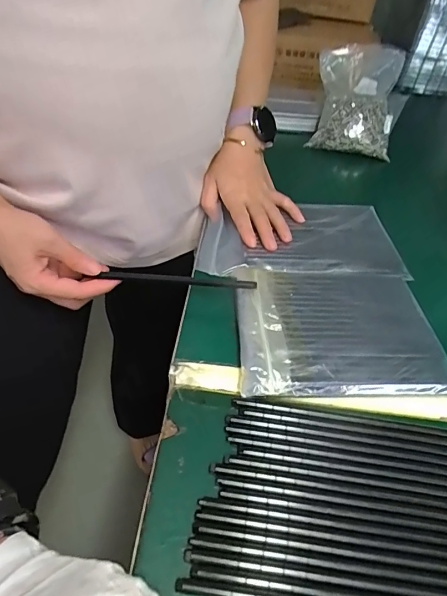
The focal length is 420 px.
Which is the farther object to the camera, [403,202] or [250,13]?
[403,202]

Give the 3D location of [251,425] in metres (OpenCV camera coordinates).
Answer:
(0.022, 0.098, 0.321)

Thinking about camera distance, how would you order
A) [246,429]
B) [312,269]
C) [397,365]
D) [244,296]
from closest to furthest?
[246,429], [397,365], [244,296], [312,269]

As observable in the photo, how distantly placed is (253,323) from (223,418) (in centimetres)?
9.0

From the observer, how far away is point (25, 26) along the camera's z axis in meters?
0.322

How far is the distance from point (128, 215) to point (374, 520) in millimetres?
340

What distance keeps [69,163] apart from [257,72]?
32.1 cm

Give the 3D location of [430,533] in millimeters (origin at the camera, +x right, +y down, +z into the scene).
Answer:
(138, 157, 278)

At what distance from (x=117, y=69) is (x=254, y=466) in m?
0.336

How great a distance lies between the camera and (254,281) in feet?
1.335

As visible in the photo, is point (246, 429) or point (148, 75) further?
point (148, 75)

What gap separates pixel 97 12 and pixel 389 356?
35.9 cm

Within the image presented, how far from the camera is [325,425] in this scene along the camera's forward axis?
0.326m

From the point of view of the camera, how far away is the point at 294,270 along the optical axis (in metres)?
0.450

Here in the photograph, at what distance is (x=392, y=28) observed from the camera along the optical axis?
1.238 metres

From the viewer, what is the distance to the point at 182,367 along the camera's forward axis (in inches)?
14.20

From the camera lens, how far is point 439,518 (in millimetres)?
284

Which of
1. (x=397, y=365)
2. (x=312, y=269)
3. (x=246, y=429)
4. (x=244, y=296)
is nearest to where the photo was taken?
(x=246, y=429)

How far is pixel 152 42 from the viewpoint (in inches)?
12.40

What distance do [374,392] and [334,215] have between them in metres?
0.263

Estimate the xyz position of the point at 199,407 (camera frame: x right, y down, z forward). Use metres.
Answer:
(-0.019, 0.088, 0.335)

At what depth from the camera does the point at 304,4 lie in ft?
3.482

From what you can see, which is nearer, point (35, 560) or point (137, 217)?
point (35, 560)
